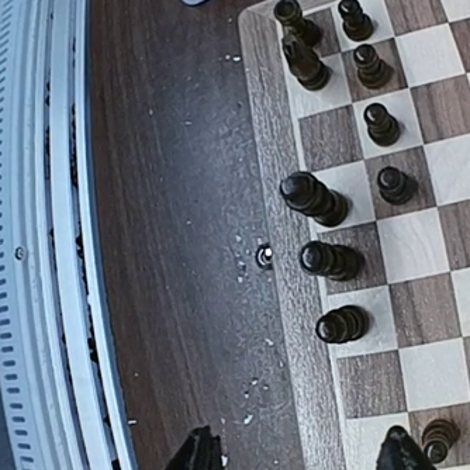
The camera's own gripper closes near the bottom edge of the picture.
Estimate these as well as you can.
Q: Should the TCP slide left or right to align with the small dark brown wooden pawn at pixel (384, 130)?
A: right
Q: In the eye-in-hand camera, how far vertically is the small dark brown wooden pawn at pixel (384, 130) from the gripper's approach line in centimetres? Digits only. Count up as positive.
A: 3
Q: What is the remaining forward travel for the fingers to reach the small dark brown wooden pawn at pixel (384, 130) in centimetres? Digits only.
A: 15
